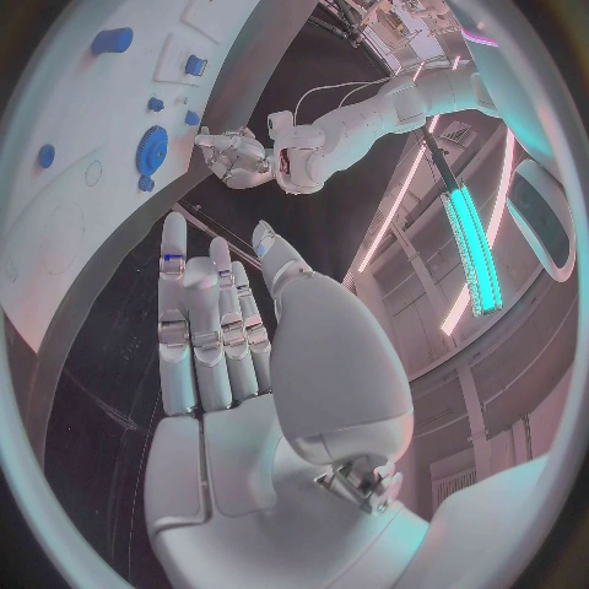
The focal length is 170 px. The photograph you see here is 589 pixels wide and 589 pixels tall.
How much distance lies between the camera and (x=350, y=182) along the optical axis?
3.727 feet

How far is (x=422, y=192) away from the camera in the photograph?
244.8cm

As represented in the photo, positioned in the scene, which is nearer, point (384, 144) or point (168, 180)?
point (168, 180)

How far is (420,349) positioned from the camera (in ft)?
6.580

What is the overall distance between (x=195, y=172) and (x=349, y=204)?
45.93 inches

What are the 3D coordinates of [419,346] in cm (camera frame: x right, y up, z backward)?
(198.2, -64.3, -203.0)

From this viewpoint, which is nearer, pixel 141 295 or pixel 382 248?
pixel 141 295

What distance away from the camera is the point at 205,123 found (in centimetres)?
26.2

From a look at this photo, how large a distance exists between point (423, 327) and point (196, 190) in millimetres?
3060

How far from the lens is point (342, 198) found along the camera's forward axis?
1.177 m

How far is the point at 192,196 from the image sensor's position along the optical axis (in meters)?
0.861

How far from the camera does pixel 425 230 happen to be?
2.303 meters

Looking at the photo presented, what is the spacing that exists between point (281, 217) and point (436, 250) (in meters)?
2.753

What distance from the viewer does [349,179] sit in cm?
112.8

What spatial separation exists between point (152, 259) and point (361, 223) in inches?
57.93

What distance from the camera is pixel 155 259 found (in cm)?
59.0

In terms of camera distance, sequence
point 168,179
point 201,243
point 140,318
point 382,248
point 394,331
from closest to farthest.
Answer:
1. point 168,179
2. point 140,318
3. point 201,243
4. point 394,331
5. point 382,248

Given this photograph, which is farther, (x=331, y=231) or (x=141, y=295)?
(x=331, y=231)

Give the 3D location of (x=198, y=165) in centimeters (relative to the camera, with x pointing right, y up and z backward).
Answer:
(-24.1, 27.4, -34.9)

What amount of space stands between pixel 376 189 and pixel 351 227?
0.365 metres

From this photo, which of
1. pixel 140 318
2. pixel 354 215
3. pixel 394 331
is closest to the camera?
pixel 140 318

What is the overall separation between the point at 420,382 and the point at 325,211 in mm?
1759

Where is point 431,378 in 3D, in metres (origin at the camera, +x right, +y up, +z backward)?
(1.530, -0.729, -1.309)
